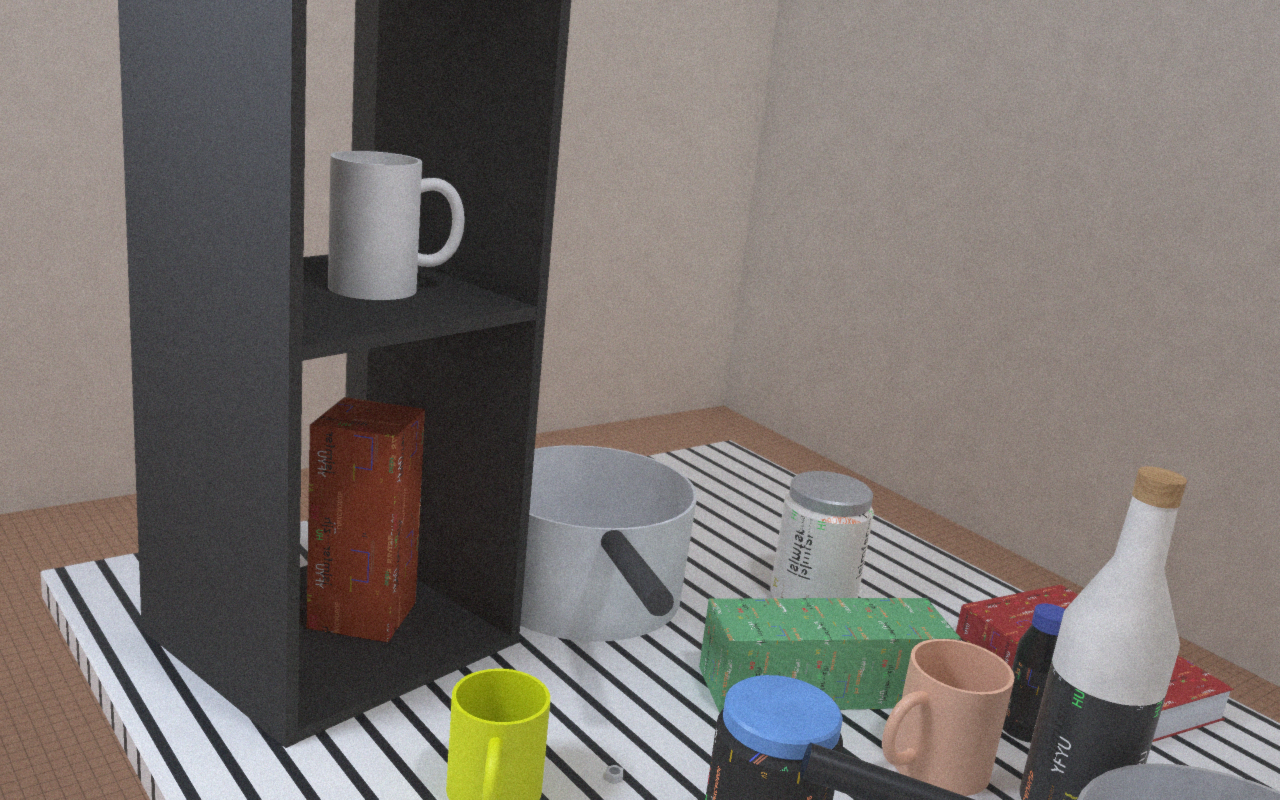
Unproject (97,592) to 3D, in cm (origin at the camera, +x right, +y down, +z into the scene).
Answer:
(-49.3, 17.5, 106.1)

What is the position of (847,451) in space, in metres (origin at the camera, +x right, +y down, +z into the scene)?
(0.737, 0.183, 4.140)

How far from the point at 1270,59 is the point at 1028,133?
2.278ft

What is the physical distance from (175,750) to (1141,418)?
293.5cm

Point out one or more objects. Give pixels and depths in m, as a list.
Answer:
- bottle (1032, 671): 0.973 m
- box (819, 644): 0.979 m

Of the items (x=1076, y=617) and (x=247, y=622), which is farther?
(x=247, y=622)

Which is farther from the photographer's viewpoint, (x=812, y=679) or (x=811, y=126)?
(x=811, y=126)

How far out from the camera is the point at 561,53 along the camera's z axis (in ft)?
2.905

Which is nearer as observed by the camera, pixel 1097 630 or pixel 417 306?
pixel 1097 630

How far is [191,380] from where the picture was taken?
873mm

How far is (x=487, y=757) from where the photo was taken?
0.787 meters

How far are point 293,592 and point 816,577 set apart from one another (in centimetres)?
51.4

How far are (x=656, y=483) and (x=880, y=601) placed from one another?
267 millimetres

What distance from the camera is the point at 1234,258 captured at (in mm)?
2972

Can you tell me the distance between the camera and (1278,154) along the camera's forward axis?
9.375 feet

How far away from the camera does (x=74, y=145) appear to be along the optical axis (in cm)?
297.1

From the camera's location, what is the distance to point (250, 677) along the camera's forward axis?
0.896m

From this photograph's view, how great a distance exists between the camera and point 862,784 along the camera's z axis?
2.283ft
